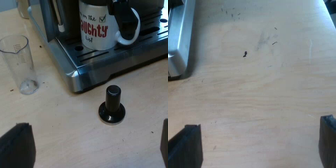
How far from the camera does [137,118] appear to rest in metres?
0.384

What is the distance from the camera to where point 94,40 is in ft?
1.368

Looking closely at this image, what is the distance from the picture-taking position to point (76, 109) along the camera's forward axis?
1.325 feet

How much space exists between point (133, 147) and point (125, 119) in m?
0.056

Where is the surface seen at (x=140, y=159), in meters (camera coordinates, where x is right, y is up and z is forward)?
(0.090, -0.119, 0.331)

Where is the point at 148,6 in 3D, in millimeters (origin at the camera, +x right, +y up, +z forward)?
(159, 191, 528)

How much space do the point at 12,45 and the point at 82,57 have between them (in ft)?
0.428

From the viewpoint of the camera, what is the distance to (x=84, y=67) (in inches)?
15.83

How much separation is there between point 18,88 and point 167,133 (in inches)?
14.55

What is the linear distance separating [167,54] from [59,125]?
12.06 inches

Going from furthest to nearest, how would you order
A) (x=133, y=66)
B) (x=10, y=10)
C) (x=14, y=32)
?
(x=10, y=10), (x=14, y=32), (x=133, y=66)

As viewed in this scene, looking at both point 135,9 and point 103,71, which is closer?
point 103,71

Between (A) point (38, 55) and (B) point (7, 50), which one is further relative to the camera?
(A) point (38, 55)

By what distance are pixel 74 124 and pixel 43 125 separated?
54 mm

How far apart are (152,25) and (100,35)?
0.506 ft

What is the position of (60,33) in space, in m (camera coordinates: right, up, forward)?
(-0.049, 0.110, 0.466)

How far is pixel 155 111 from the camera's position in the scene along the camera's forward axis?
0.392 m

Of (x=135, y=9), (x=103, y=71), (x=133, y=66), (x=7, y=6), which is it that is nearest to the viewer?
(x=103, y=71)

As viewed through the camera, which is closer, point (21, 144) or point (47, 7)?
point (21, 144)

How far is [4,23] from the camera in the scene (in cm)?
62.9

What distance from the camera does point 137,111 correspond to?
39.4 cm

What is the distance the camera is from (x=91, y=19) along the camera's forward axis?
1.272 ft

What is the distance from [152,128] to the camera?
0.368 metres
